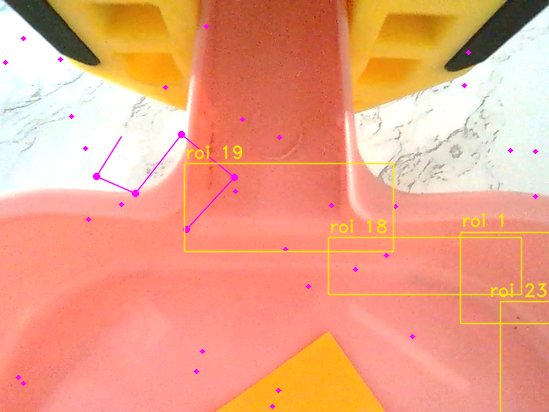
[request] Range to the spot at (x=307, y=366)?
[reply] about 7.8 centimeters
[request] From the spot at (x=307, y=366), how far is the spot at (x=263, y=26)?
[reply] about 7.2 centimeters
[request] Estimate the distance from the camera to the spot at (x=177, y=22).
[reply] about 5.4 centimeters
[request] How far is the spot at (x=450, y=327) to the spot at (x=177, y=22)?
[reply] about 8.6 centimeters
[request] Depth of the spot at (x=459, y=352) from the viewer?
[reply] about 7.8 centimeters
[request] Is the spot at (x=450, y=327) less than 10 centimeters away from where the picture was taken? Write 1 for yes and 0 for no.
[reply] 1
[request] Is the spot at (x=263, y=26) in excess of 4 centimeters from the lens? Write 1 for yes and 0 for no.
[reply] 1
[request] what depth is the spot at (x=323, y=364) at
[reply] about 7.8 centimeters
